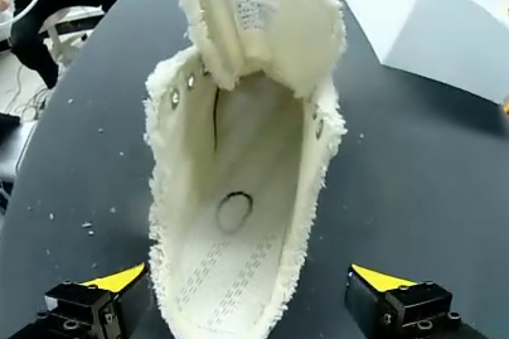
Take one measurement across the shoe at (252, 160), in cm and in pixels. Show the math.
Real span ≈ 7.6 cm
Endpoints: (155, 160), (329, 160)
Span in the image = 329 − 155 = 174 px
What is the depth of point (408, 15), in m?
0.213
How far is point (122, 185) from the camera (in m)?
0.190
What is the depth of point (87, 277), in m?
0.157
